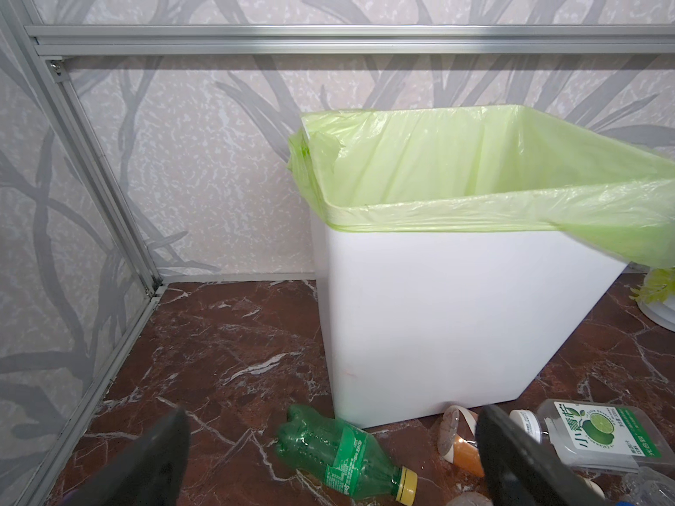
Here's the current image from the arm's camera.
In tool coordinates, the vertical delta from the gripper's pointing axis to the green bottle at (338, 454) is 23 cm down.
